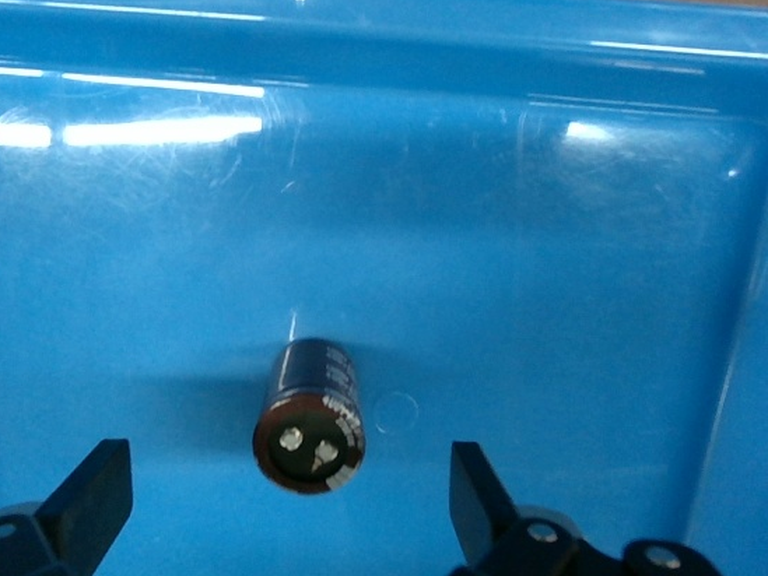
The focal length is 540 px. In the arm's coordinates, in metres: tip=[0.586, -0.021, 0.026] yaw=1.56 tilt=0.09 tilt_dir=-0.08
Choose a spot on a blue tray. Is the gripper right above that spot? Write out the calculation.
Blue tray: pixel (150, 172)
Going straight down, the gripper lands at: (296, 428)
Offset right in the picture: about -0.045 m
Offset up in the picture: about 0.091 m
Picture right, in the arm's axes = (cos(yaw), sin(yaw)) = (cos(1.56), sin(1.56)) = (0.011, 1.000)
Picture up, in the arm's axes = (-sin(yaw), cos(yaw)) = (-1.000, 0.011)
Move = offset right * picture right + offset up * picture up = -0.045 * (0.011, 1.000) + 0.091 * (-1.000, 0.011) = (-0.091, -0.044) m
Goal = tip + move = (0.586, -0.021) + (-0.091, -0.044) = (0.495, -0.065) m
Distance to move = sqrt((-0.091)^2 + (-0.044)^2) = 0.101 m
Lined up (within 0.02 m)? 0.101 >= 0.02, so no
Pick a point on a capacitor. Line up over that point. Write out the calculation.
Capacitor: pixel (309, 429)
Going straight down, the gripper lands at: (296, 428)
Offset right in the picture: about 0.007 m
Offset up in the picture: about 0.023 m
Picture right, in the arm's axes = (cos(yaw), sin(yaw)) = (cos(1.56), sin(1.56)) = (0.011, 1.000)
Picture up, in the arm's axes = (-sin(yaw), cos(yaw)) = (-1.000, 0.011)
Move = offset right * picture right + offset up * picture up = 0.007 * (0.011, 1.000) + 0.023 * (-1.000, 0.011) = (-0.023, 0.007) m
Goal = tip + move = (0.586, -0.021) + (-0.023, 0.007) = (0.563, -0.014) m
Distance to move = sqrt((-0.023)^2 + 0.007^2) = 0.024 m
Already lined up (within 0.02 m)? 0.024 >= 0.02, so no
